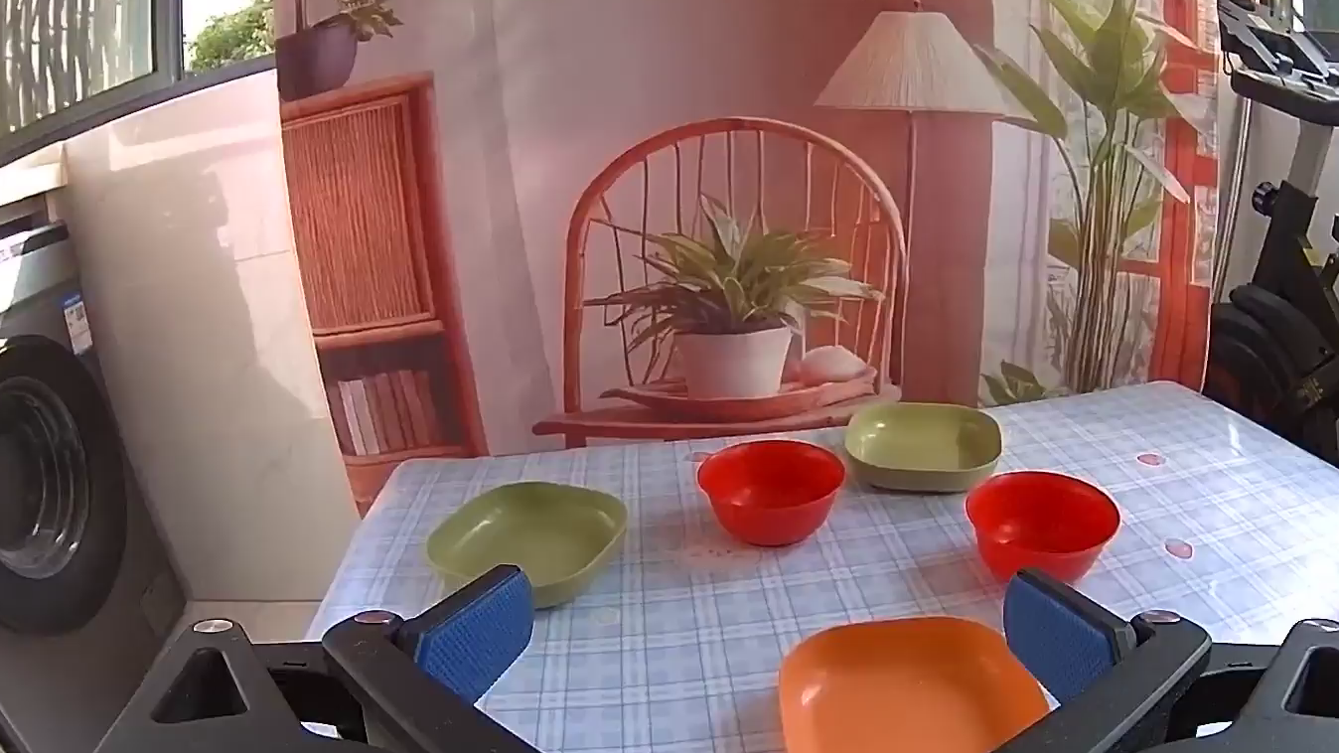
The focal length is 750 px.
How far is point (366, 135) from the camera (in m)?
0.729
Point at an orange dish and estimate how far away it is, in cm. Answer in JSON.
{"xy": [914, 699], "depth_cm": 41.1}
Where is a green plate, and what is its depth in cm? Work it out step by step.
Location: (897, 444)
Endpoints: (845, 445), (1001, 449)
Apparent size = sqrt((1001 - 845)^2 + (449 - 445)^2) = 156 px
True size: about 15.0 cm
Distance = focal length * true size / apparent size = 750 * 15.0 / 156 = 72.1 cm
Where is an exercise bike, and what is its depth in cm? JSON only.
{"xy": [1288, 368], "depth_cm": 93.4}
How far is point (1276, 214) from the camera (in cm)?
93.2
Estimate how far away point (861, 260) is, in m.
0.899
